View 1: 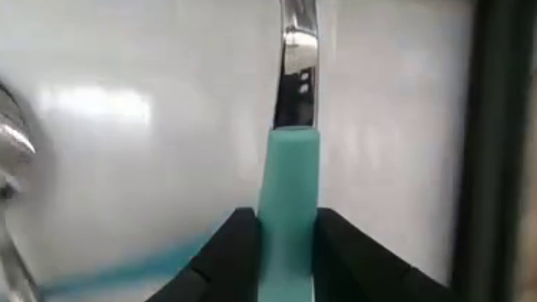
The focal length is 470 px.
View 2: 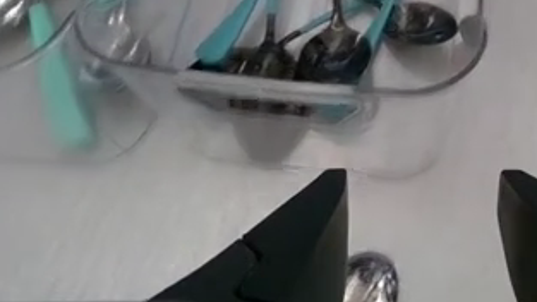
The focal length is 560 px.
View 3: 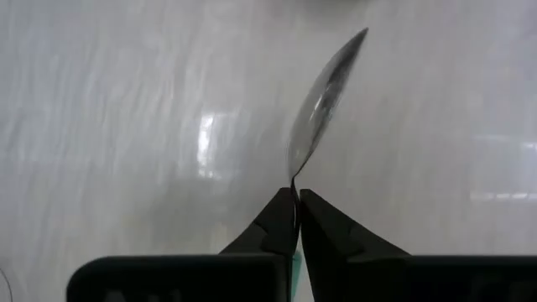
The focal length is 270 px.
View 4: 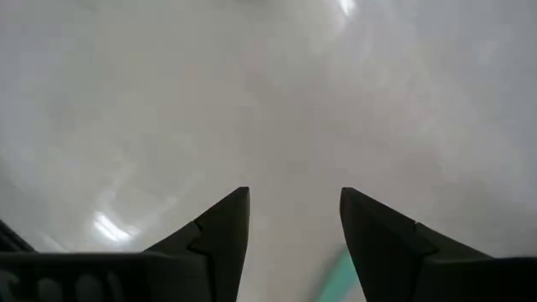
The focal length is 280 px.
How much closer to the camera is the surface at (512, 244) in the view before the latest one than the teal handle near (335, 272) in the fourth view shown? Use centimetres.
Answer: 12.7cm.
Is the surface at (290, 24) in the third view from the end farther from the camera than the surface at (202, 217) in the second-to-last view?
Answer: Yes.
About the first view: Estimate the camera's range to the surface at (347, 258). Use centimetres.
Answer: 7.9cm.
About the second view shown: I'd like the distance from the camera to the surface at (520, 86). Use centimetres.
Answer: 29.5cm.
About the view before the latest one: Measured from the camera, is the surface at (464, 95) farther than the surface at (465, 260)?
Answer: Yes.
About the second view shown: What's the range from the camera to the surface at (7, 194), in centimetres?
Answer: 33.2cm.
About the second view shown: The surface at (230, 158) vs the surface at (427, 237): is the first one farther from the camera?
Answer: Yes.
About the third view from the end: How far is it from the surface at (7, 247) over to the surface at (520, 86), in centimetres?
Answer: 28.6cm.
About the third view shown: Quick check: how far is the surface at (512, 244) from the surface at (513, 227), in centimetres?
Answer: 0.7cm.
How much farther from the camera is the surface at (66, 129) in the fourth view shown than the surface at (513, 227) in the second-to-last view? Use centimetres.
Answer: 13.1cm.
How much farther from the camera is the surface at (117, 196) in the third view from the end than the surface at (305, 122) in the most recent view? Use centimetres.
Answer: 10.1cm.
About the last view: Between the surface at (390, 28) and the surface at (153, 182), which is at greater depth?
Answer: The surface at (153, 182).
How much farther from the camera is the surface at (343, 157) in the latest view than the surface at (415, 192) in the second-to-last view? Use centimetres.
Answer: 10.2cm.
